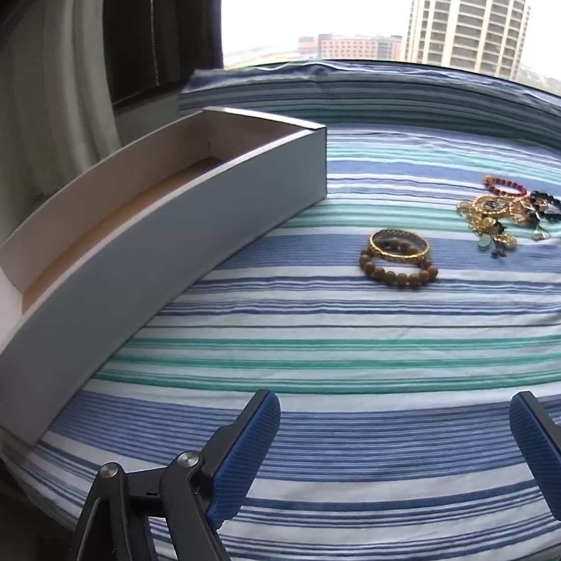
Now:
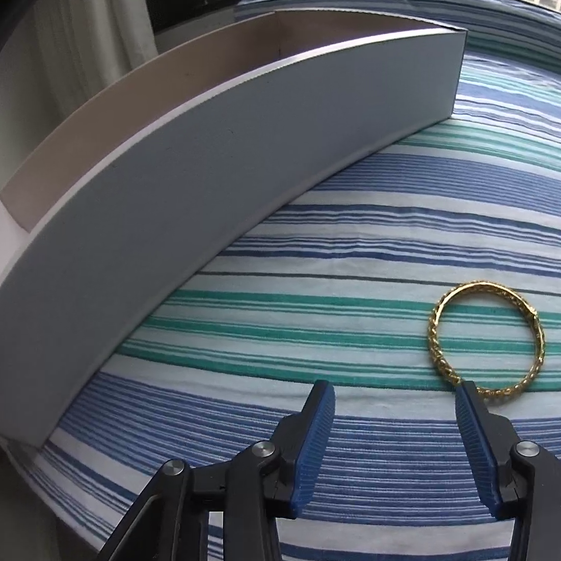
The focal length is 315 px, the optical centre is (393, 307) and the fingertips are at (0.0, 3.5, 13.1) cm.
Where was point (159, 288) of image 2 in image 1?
[118, 337]
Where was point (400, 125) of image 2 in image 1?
[280, 213]
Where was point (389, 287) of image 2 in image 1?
[253, 331]
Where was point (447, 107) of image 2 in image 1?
[319, 192]
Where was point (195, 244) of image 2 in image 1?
[140, 308]
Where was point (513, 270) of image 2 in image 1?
[339, 313]
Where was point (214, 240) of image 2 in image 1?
[153, 305]
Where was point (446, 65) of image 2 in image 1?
[313, 162]
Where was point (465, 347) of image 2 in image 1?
[295, 366]
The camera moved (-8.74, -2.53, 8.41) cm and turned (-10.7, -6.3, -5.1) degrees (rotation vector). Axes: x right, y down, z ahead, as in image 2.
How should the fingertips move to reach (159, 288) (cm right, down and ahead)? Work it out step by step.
Match in image 1: (118, 337)
Lens distortion: too large to triangulate
Depth ≈ 15.1 cm
Right of the camera ≈ -14.0 cm
Down from the camera ≈ -1.2 cm
Offset = (right, down, depth) - fingertips = (-14.0, -1.2, 15.1) - (0.0, 3.5, 13.1) = (-14.0, -4.7, 2.0) cm
If I closed now, would that point be between the fingertips? no
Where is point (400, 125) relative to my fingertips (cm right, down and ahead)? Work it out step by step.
Match in image 1: (280, 213)
Lens distortion: too large to triangulate
Depth ≈ 22.6 cm
Right of the camera ≈ 0.6 cm
Down from the camera ≈ -14.8 cm
Offset = (right, down, depth) - fingertips = (0.6, -14.8, 22.6) - (0.0, 3.5, 13.1) = (0.6, -18.3, 9.5) cm
If I closed now, would that point be between the fingertips? no
